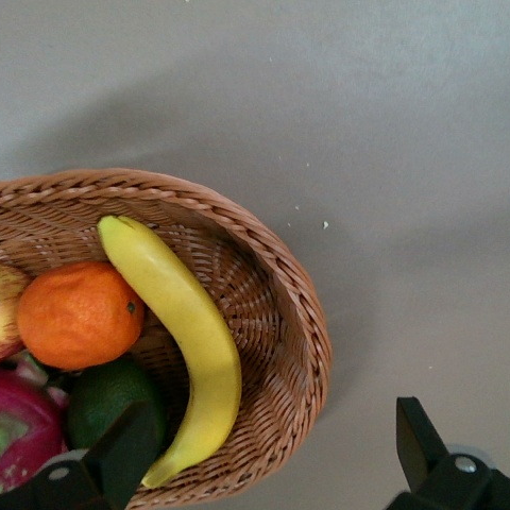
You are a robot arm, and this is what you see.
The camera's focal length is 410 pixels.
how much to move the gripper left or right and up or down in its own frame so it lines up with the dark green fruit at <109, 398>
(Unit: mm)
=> To line the gripper up with the dark green fruit at <109, 398> in its own frame, it should move 119 millimetres left and 49 millimetres down.
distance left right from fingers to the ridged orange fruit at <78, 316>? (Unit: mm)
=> 128 millimetres left, roughly.
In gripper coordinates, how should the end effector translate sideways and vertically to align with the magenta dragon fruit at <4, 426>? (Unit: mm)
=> The gripper should go 178 millimetres left and 59 millimetres down.
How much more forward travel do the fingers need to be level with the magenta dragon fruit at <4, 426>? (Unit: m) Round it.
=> The magenta dragon fruit at <4, 426>: 0.09 metres.
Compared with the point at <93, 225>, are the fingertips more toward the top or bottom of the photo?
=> The fingertips are nearer the bottom of the photo than the point at <93, 225>.
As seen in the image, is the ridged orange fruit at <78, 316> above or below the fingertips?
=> The ridged orange fruit at <78, 316> appears above the fingertips in the image.
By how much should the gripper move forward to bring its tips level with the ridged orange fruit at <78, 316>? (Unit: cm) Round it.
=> Around 9 centimetres forward.
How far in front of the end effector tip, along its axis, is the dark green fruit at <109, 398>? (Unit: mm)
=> Still 108 millimetres.
